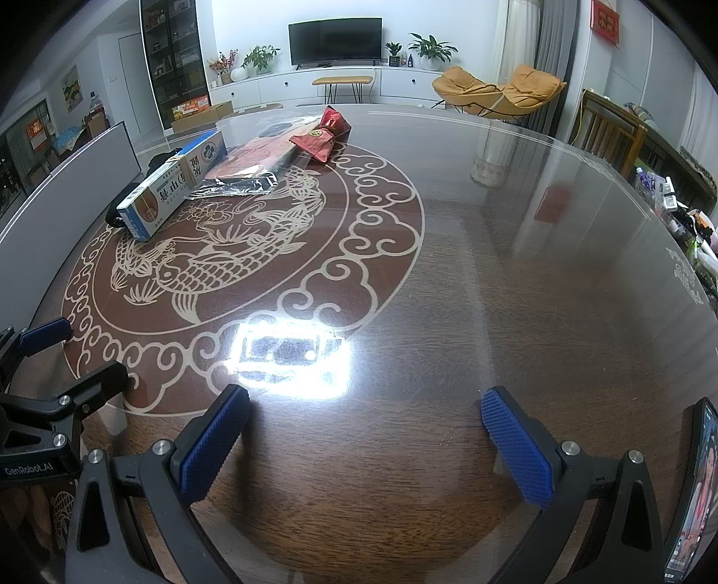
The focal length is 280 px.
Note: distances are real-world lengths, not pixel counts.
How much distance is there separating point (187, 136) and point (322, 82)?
2108mm

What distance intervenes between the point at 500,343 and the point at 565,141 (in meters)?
2.460

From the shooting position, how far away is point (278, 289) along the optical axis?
15.0 centimetres

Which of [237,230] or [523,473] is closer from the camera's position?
[523,473]

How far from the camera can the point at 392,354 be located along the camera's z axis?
0.127 meters

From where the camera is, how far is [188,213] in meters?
0.203

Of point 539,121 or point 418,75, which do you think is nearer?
point 539,121

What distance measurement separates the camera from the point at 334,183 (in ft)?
0.709

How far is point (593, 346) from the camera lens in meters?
0.127

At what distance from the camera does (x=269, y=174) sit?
214mm

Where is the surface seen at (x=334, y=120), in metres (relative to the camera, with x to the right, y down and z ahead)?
(-0.032, -0.211, 0.262)

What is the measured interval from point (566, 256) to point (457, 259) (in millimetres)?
101

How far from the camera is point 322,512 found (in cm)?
8.6

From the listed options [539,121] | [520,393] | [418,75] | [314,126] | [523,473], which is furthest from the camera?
[418,75]

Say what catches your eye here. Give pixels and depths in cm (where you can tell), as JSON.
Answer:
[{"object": "bagged case", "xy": [251, 164], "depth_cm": 22.3}, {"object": "red packet", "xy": [321, 135], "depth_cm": 23.4}, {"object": "box", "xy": [173, 184], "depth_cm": 19.3}, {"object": "lit phone", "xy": [693, 494]}]

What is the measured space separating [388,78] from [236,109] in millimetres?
1628

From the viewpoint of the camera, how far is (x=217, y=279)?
15.4cm

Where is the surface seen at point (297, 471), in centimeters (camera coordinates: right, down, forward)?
(-2.6, 6.6, 9.6)
